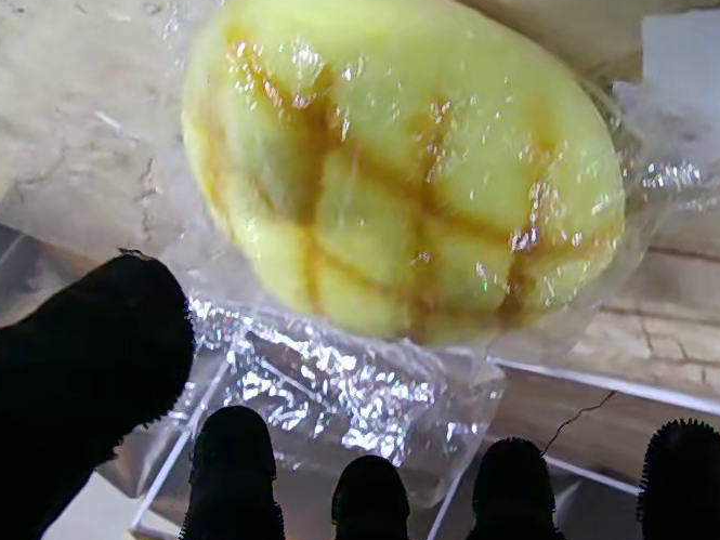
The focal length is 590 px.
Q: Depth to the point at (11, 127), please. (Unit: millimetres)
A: I'd say 383 millimetres.
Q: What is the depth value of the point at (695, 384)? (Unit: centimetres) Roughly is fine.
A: I'd estimate 23 centimetres.
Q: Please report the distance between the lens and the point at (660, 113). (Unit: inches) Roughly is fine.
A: 5 inches or so.
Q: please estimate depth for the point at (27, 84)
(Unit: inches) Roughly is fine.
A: Its depth is about 11 inches.
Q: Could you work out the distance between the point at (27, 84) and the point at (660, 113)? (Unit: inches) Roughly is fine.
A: About 11 inches apart.
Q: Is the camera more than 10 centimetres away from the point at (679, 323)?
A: yes
